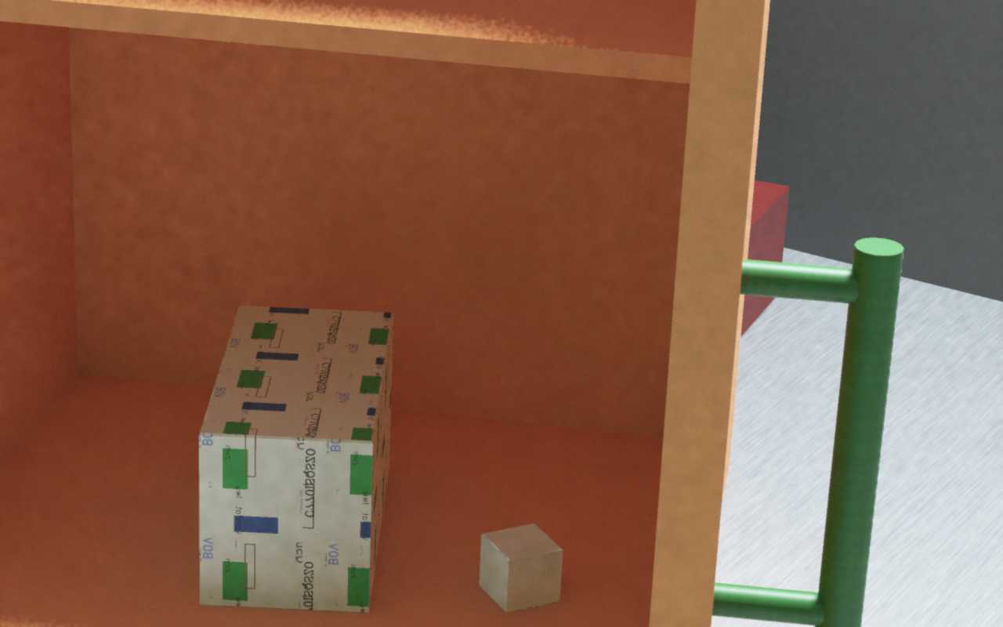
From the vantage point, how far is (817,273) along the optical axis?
55.8cm

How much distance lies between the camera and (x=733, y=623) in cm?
103.6

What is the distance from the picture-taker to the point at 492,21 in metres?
0.876

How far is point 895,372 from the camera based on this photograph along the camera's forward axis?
4.206 ft

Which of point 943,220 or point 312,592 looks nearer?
point 312,592

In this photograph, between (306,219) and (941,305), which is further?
(941,305)

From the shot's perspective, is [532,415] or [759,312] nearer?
[532,415]

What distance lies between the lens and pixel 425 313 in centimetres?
117.2

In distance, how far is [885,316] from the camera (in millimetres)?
558

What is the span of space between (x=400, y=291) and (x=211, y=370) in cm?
10.5

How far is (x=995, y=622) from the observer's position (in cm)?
104.6

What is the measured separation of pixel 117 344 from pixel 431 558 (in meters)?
0.233

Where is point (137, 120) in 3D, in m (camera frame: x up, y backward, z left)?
(0.090, -1.160, 0.169)

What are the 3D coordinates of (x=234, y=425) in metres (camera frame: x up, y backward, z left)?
(-0.045, -0.989, 0.106)

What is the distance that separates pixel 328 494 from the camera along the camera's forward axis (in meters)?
0.991

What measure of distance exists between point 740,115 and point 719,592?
0.130 meters

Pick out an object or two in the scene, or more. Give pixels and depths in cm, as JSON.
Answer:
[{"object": "box", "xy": [296, 460], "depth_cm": 98.5}]

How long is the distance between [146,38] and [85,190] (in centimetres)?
8.3
